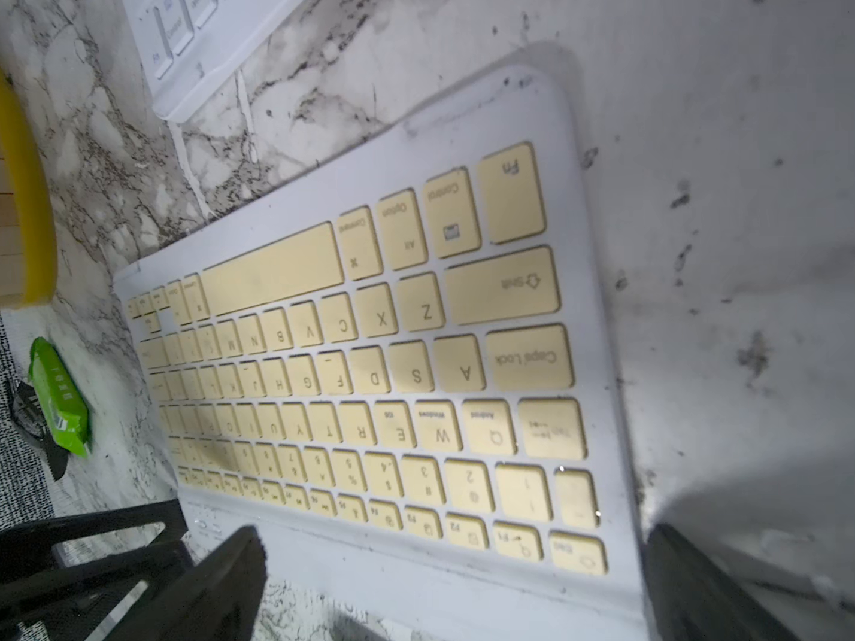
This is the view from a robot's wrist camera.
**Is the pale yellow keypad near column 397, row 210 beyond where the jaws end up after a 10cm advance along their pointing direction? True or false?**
false

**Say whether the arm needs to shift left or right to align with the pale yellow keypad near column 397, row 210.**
Left, I think.

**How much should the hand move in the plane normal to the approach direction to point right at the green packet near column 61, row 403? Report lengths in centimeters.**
Aligning the claw with the green packet near column 61, row 403 in the end effector's frame takes 29.0cm to the left and 8.7cm down.

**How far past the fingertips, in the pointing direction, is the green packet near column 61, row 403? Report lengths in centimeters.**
Looks like 17.2cm.

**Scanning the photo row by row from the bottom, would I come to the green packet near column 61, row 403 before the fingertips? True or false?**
False.

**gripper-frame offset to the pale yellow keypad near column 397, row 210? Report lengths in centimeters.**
Go 1.8cm to the left, 6.5cm up and 5.1cm forward.

